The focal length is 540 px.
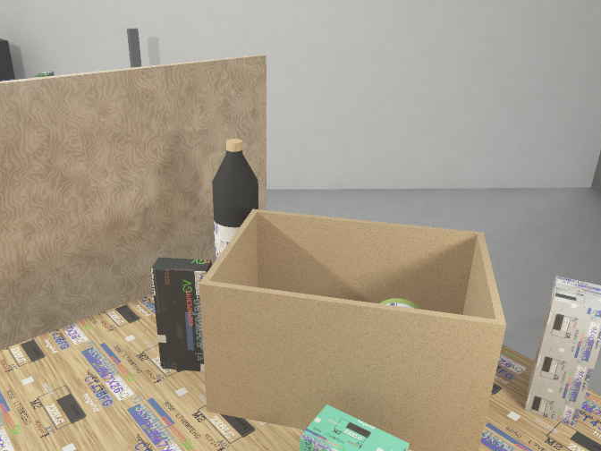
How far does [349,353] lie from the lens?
704 mm

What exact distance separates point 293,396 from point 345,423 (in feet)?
0.317

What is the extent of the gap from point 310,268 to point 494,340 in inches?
14.58

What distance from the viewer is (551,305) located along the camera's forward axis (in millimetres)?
760

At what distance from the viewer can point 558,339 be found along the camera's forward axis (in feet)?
2.508

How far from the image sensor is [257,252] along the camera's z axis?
960 millimetres

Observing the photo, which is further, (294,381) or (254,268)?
(254,268)

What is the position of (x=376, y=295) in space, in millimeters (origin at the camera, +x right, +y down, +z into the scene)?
(132, 122, 950)

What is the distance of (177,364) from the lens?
875mm

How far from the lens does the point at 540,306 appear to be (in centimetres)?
265.2

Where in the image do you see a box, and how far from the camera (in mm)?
(568, 349), 764 mm

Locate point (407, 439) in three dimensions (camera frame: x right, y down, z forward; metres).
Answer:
(0.144, 0.291, 0.744)

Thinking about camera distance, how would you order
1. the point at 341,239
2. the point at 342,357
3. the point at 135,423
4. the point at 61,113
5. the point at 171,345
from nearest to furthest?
the point at 342,357 < the point at 135,423 < the point at 171,345 < the point at 341,239 < the point at 61,113

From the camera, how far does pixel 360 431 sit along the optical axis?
0.673 m

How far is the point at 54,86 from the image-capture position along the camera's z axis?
95.9cm

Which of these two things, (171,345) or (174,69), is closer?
(171,345)

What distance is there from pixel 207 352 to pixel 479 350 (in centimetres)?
35.8

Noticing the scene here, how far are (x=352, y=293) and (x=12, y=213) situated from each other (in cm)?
64.4
